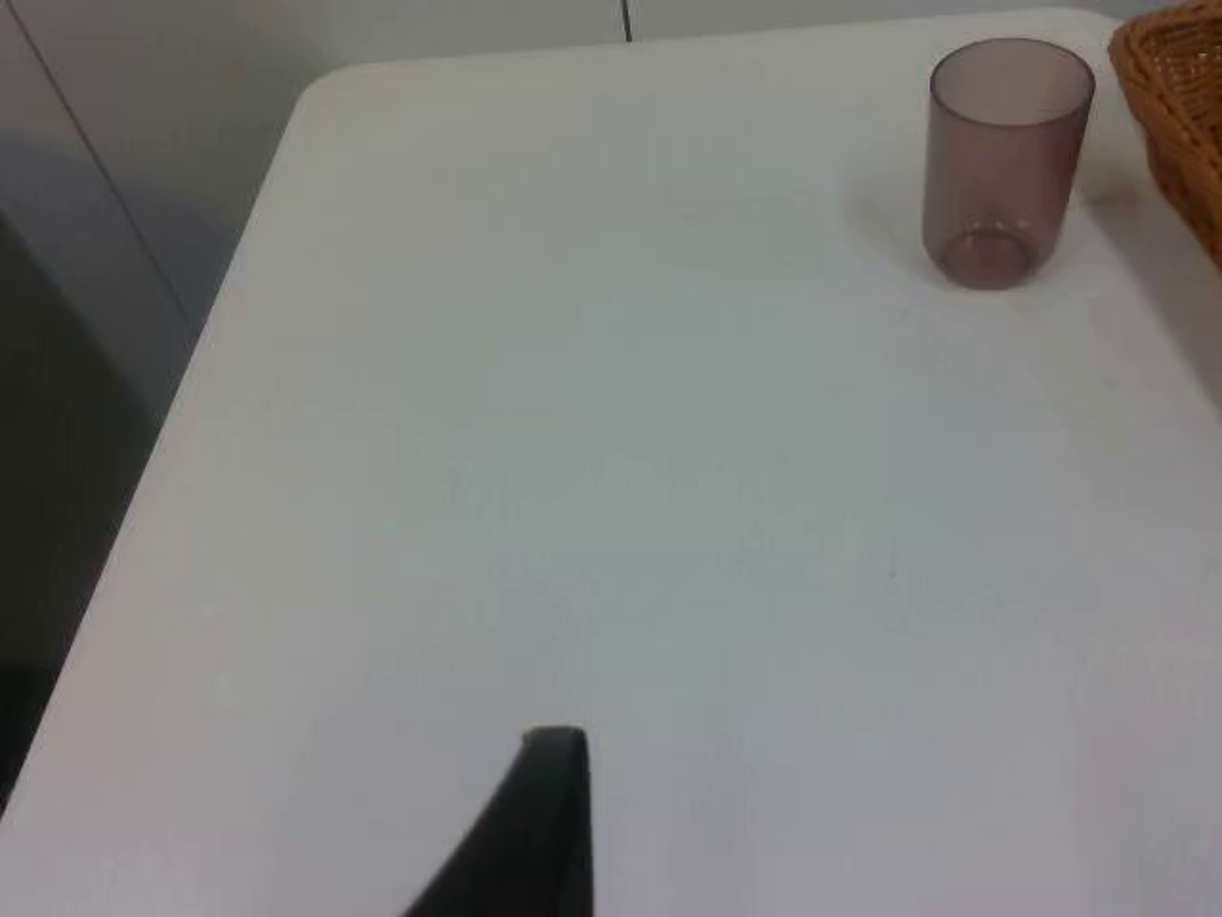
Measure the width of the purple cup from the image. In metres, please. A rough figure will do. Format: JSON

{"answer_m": 0.06}

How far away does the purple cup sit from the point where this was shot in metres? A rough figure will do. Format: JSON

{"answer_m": 0.51}

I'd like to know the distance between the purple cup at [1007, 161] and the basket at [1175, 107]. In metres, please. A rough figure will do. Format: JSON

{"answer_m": 0.09}

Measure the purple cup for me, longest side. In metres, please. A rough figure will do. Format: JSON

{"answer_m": 0.11}

